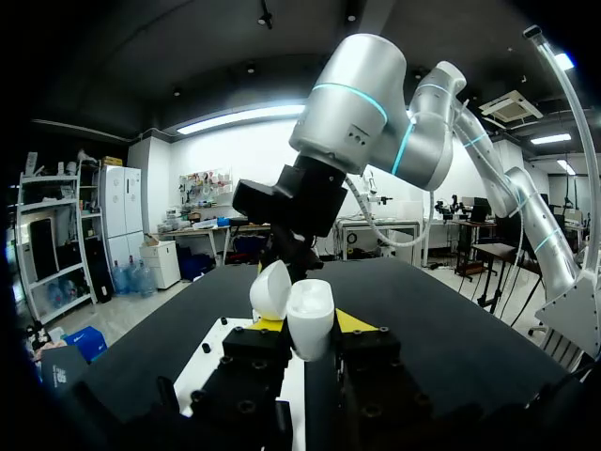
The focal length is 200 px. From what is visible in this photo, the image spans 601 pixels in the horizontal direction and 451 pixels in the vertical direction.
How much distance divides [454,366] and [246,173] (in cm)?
335.2

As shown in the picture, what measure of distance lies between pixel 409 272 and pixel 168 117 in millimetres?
4089

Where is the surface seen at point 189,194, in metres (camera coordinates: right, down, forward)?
(-2.266, -0.755, 3.028)

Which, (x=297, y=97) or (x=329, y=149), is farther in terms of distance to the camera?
(x=297, y=97)

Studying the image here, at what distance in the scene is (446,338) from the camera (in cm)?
22.8

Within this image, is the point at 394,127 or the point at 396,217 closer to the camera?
the point at 394,127

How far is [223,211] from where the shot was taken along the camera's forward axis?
306.7 centimetres

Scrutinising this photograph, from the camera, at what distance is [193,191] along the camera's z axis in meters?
3.015

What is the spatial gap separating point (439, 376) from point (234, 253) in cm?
286.3

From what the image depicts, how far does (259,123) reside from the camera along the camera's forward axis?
2930mm

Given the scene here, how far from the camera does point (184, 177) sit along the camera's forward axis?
2992 millimetres

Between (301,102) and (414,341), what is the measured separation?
306.9cm

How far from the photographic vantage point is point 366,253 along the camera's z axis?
2894 millimetres

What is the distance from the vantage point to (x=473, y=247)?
774 millimetres

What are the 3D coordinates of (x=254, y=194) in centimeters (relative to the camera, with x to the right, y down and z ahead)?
(-5.6, -4.0, 17.8)

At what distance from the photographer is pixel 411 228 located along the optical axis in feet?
7.618

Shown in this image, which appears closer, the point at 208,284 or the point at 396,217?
the point at 208,284
